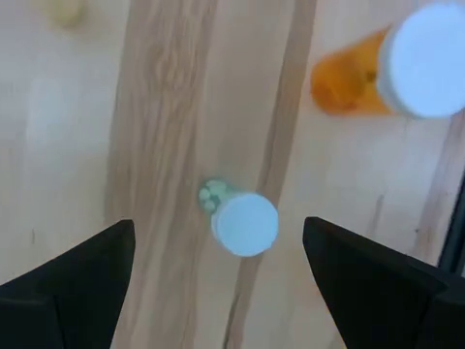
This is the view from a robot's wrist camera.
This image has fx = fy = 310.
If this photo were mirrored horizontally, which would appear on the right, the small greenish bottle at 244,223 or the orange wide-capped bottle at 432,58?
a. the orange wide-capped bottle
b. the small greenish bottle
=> b
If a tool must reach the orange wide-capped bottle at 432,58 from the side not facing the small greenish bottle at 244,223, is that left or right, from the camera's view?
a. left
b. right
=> b
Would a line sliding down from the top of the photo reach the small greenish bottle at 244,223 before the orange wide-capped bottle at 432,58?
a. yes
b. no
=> b
